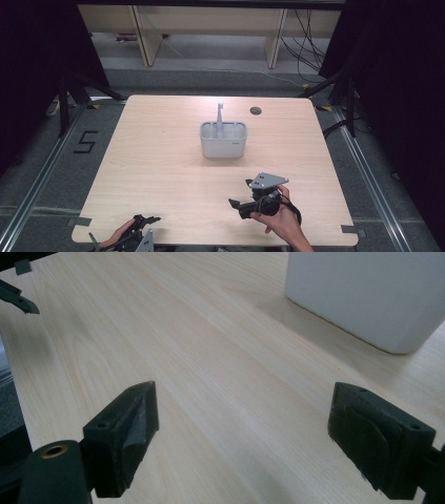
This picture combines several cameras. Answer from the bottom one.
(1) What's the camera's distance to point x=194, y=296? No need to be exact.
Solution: 28 cm
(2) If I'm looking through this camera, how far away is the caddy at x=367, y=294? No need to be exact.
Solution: 18 cm
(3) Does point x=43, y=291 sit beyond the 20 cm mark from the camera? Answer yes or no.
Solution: yes
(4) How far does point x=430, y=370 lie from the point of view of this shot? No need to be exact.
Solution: 19 cm
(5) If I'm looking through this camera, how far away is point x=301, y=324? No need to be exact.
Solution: 24 cm
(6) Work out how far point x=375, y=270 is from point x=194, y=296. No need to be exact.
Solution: 18 cm
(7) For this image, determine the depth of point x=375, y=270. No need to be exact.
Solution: 17 cm
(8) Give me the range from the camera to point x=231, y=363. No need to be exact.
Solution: 21 cm
